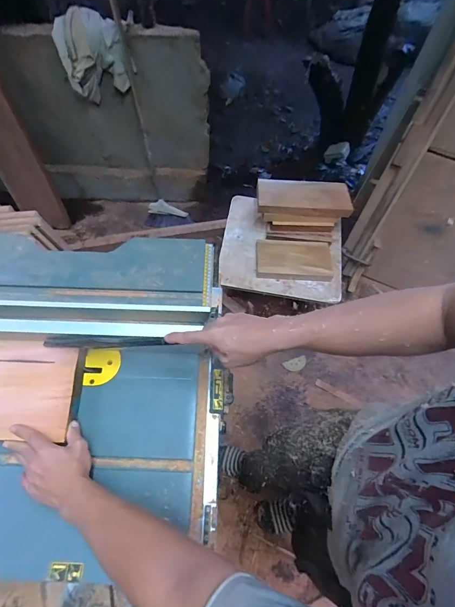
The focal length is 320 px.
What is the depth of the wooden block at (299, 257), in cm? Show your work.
Edges: (256, 258), (332, 262)
Real span ≈ 31.1 cm
Apparent span = √((332 − 256)² + (262 − 258)²) = 76 px
Depth = focal length × real span / apparent span = 320 × 31.1 / 76 = 130.9 cm
